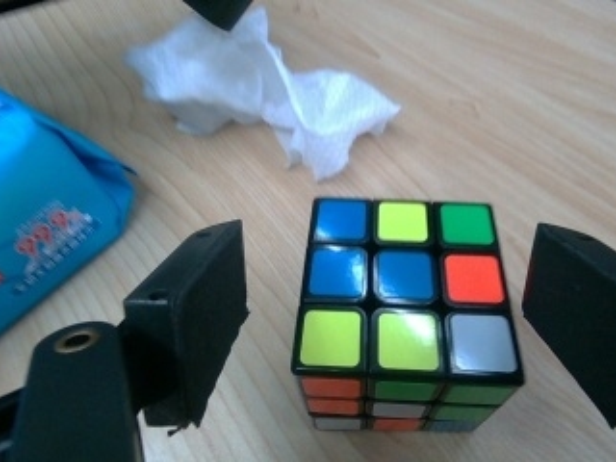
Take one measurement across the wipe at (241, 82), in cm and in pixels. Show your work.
Actual span ≈ 11.2 cm
Edge pixels: (172, 33), (347, 159)
Span in the image = √((347 − 172)² + (159 − 33)²) = 216 px
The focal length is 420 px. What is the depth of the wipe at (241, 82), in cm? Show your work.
Depth = focal length × actual span / span in the image = 420 × 11.2 / 216 = 21.8 cm
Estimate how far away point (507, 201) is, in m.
0.20
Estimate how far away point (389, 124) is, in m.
0.24
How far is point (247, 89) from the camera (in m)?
0.22
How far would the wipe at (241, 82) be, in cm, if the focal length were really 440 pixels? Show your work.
Depth = focal length × actual span / span in the image = 440 × 11.2 / 216 = 22.8 cm
